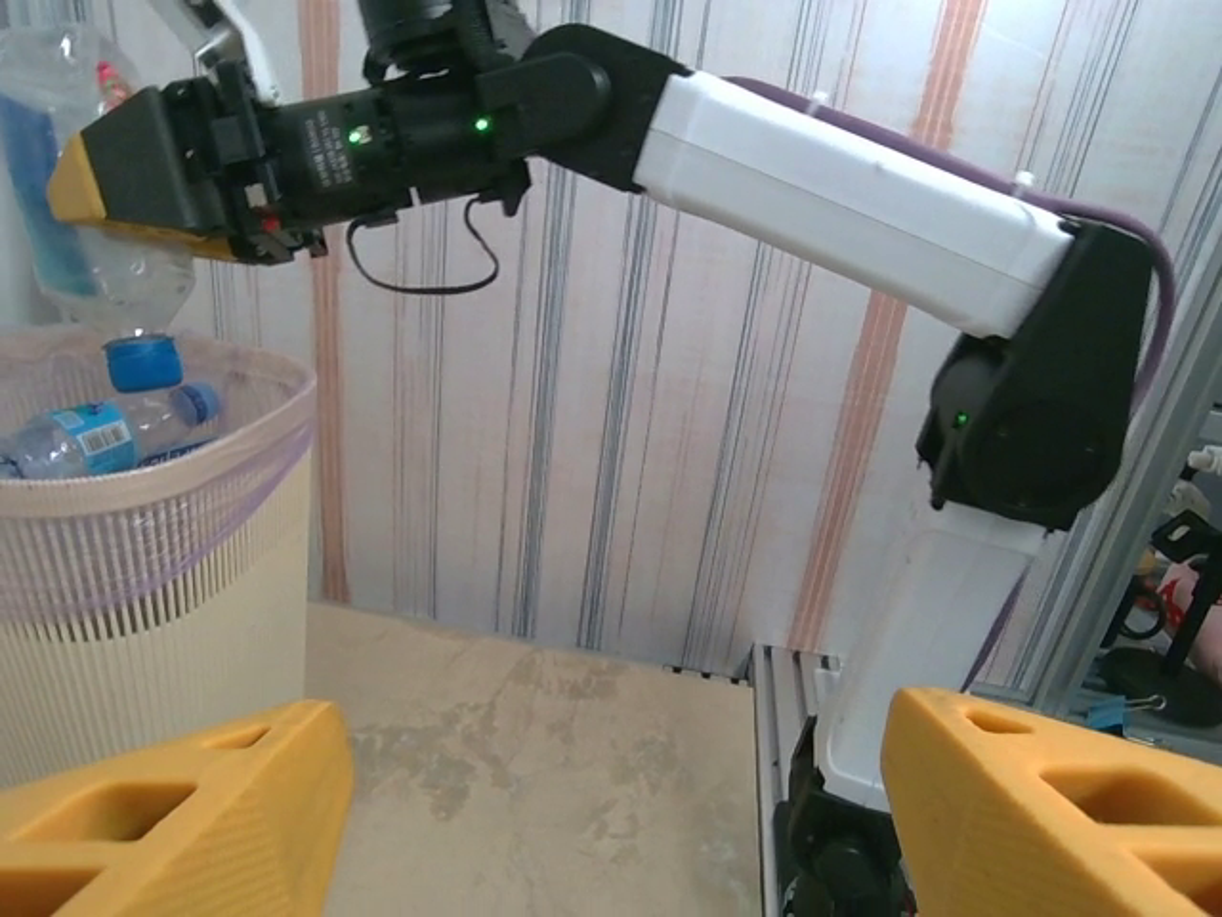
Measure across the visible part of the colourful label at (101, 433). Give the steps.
True size ≈ 3.2 cm
Opposite edges: (80, 448), (124, 418)
Size in the image = √((124 − 80)² + (448 − 418)²) = 53 px
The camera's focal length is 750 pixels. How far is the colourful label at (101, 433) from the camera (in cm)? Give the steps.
Distance = focal length × true size / size in the image = 750 × 3.2 / 53 = 45.3 cm
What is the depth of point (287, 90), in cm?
65.2
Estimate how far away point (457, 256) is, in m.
0.695
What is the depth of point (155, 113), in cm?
31.0
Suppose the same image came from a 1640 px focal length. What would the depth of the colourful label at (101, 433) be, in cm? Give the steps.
Distance = focal length × true size / size in the image = 1640 × 3.2 / 53 = 99.0 cm
